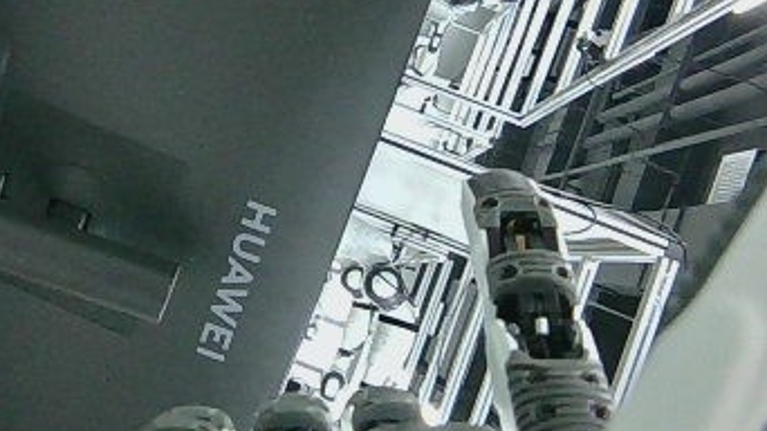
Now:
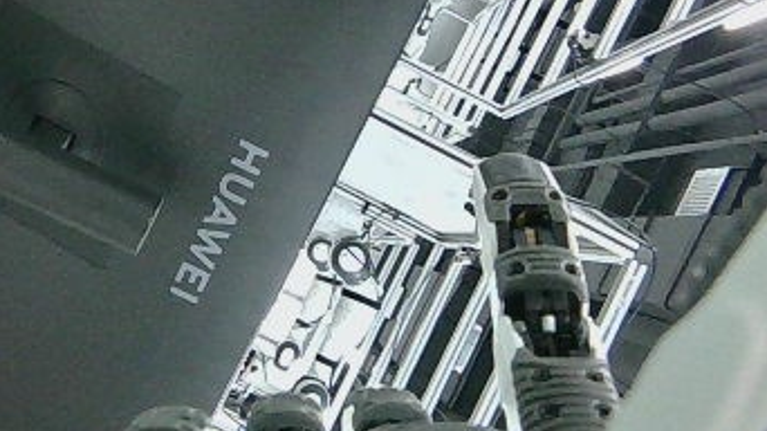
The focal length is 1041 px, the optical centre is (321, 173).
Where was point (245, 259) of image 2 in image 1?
[266, 313]
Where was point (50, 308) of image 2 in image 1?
[83, 379]
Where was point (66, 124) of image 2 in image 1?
[81, 204]
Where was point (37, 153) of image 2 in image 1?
[54, 236]
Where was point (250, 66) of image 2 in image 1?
[248, 129]
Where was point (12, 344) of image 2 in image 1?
[51, 417]
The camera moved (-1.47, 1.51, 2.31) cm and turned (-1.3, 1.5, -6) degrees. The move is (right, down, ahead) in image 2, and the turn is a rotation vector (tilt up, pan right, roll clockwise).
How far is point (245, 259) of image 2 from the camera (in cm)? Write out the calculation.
Same point in image 1: (266, 313)
Lens distortion: small
Without the rotation = (266, 313) rotated by (1.3, -1.5, 6) degrees = (226, 281)
Shift in y = 281 - 259 = 22 px
Pixels from centre = 281 - 173 = 108 px
Depth = (focal length · move down - pixels from centre · move ahead) / shift = (1041 · 1.51 - 108 · 2.31) / 22 = (1571.91 - 249.48) / 22 = 1322.43 / 22 = 60.1 cm
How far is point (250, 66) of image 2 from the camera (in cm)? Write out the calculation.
Same point in image 1: (248, 129)
Lens distortion: small
Without the rotation = (248, 129) rotated by (1.3, -1.5, 6) degrees = (227, 96)
Shift in y = 96 - 66 = 30 px
Pixels from centre = 96 - 173 = -77 px
Depth = (focal length · move down - pixels from centre · move ahead) / shift = (1041 · 1.51 - (-77) · 2.31) / 30 = (1571.91 - (-177.87)) / 30 = 1749.78 / 30 = 58.3 cm
